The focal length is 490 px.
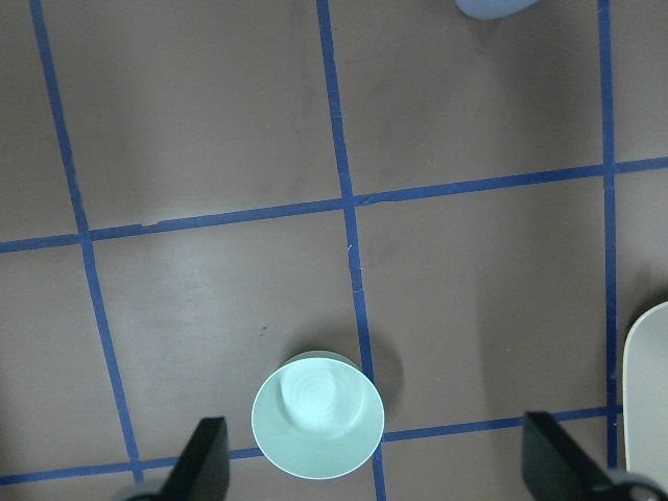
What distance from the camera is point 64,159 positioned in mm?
431

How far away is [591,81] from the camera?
41.9 cm

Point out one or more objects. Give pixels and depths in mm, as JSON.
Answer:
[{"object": "mint-green bowl", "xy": [316, 415], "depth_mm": 477}]

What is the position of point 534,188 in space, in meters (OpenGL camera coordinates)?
(0.179, 0.056, -0.436)

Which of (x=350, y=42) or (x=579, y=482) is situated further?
(x=350, y=42)

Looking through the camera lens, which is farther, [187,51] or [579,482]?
[187,51]

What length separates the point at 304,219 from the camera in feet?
1.449

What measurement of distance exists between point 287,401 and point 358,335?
0.096m

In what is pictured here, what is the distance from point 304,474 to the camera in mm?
441

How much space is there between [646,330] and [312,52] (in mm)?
398

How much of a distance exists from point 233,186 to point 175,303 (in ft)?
0.406

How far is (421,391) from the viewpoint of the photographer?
47.4 cm

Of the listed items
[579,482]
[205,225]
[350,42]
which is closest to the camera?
[579,482]

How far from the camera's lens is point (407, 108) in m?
0.423

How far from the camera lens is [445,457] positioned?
487 mm

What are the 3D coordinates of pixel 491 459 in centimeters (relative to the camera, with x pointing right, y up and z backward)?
(15.6, -21.0, -48.7)

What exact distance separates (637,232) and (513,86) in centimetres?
17.7

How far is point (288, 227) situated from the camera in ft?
1.453
